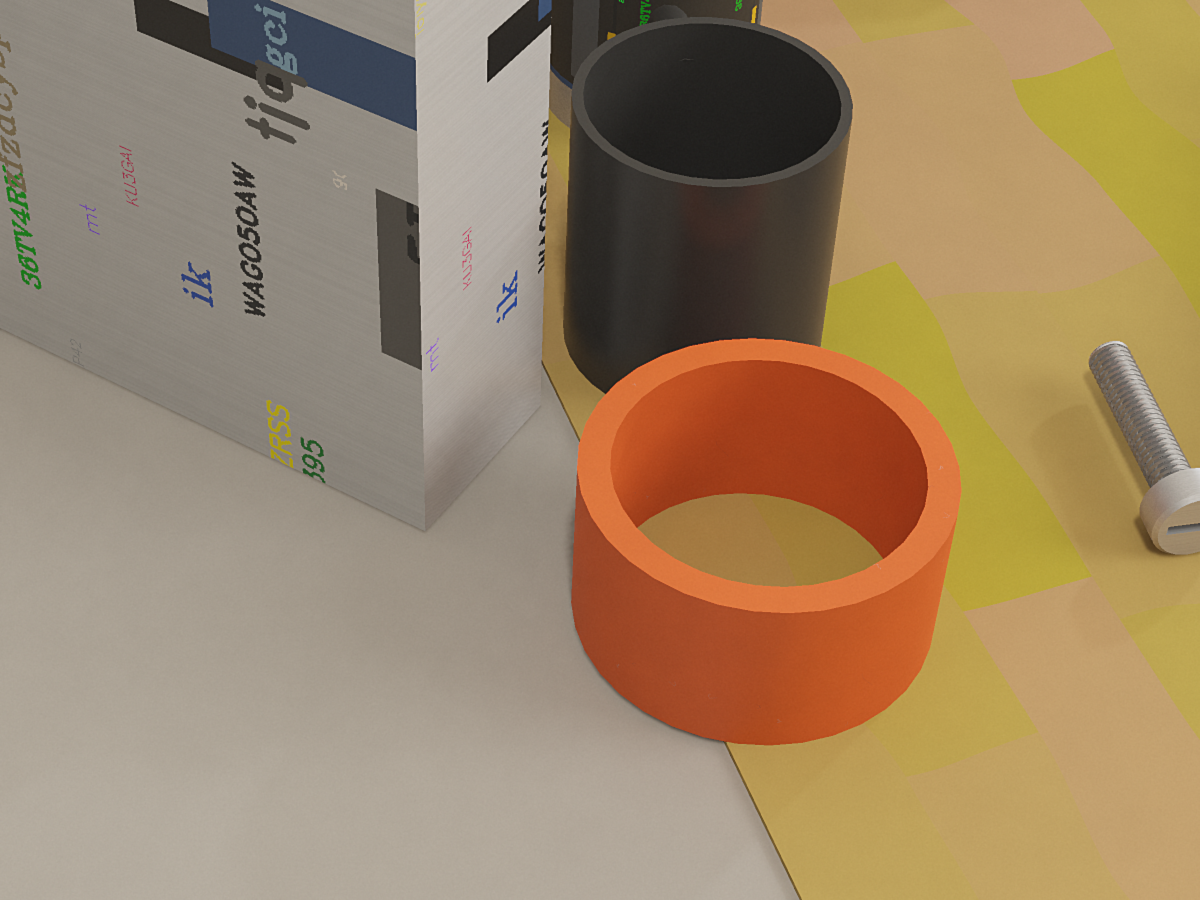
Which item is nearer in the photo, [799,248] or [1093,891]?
[1093,891]

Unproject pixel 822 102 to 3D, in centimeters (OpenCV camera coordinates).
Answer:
(5.9, -9.2, 63.7)

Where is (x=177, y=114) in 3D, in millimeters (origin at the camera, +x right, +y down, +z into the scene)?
(-100, -80, 569)

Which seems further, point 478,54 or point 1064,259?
point 1064,259

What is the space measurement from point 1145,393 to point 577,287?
6.09 inches

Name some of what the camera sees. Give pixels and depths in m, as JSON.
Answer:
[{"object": "mug", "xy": [692, 233], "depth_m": 0.605}]

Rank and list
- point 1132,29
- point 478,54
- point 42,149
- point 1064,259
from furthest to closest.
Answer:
point 1132,29 → point 1064,259 → point 42,149 → point 478,54

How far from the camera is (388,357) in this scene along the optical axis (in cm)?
58.3

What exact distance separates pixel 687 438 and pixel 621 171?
70 mm

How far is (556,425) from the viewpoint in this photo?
0.65m

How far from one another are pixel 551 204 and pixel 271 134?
17.1 cm

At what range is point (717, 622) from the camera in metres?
0.54

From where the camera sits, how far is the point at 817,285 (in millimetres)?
639

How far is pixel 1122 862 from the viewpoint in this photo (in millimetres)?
553

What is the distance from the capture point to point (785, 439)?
0.62m

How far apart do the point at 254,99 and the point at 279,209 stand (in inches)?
1.21

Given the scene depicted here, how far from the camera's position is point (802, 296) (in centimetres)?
63.4

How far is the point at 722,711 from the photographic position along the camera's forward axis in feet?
1.86
